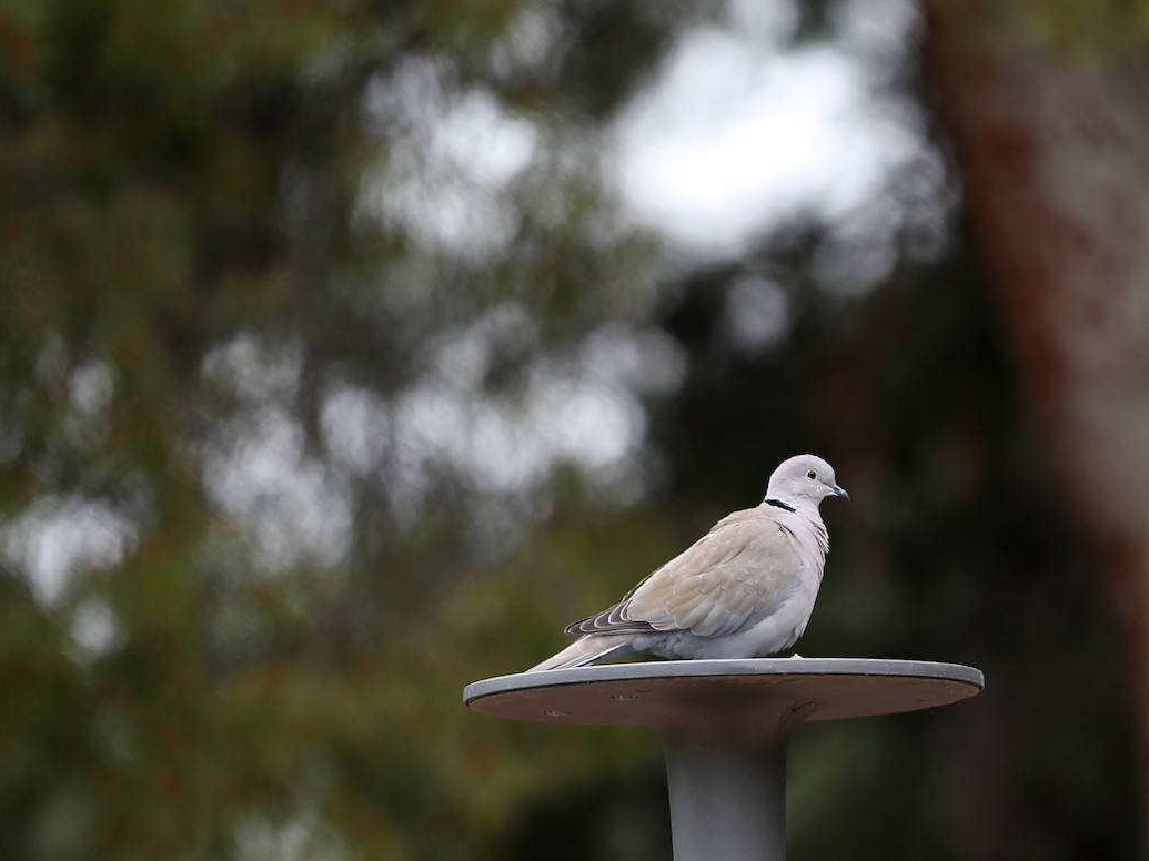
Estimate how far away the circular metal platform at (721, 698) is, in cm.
1280.4
